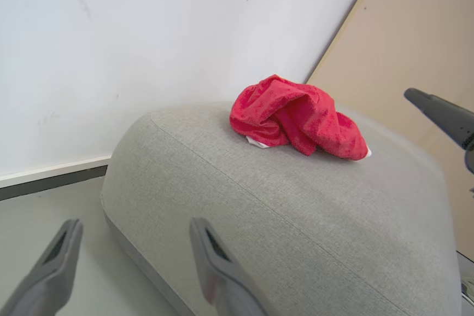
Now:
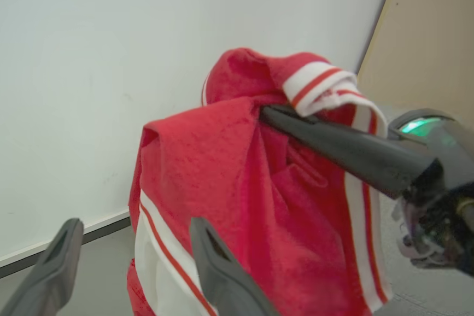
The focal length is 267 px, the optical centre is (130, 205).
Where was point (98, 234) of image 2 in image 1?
[26, 189]
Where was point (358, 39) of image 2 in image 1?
[326, 32]
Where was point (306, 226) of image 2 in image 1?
out of view
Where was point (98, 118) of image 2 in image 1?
[42, 24]
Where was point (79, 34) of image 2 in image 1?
out of view
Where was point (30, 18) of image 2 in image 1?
out of view
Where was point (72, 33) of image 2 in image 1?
out of view
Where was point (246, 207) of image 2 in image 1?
out of view
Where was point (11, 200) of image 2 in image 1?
out of view
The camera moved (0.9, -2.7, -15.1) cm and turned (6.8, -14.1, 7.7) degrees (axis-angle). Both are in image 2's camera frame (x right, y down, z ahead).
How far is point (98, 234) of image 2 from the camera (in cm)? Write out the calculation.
Match in image 1: (26, 189)
Lens distortion: small
Corrected for the turn = (26, 189) rotated by (-6.8, 14.1, -7.7) degrees = (97, 230)
Disparity in y = 230 − 234 = -4 px, too small to triangulate
Depth ≈ 88.6 cm
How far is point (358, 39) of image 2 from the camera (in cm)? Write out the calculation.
Match in image 1: (326, 32)
Lens distortion: too large to triangulate
Depth ≈ 121.7 cm
